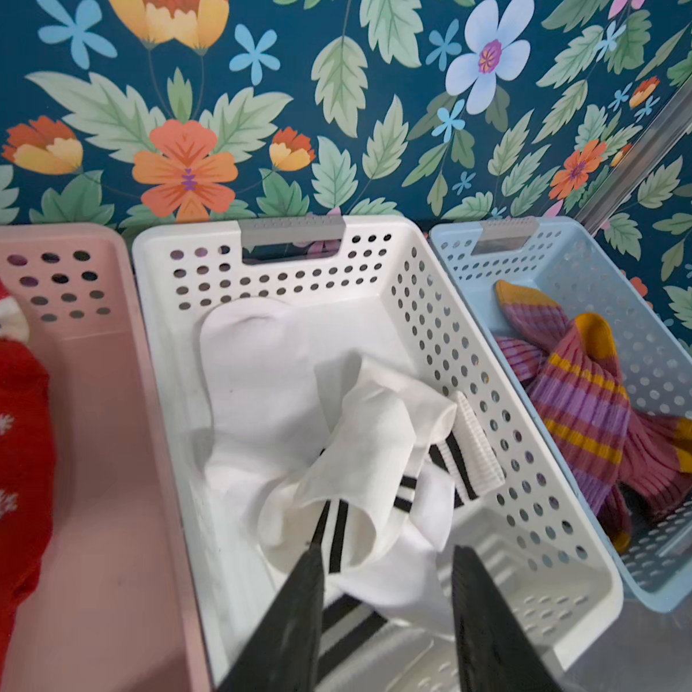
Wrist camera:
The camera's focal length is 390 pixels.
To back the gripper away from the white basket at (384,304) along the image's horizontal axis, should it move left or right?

right

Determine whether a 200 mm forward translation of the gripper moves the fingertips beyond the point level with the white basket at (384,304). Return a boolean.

false

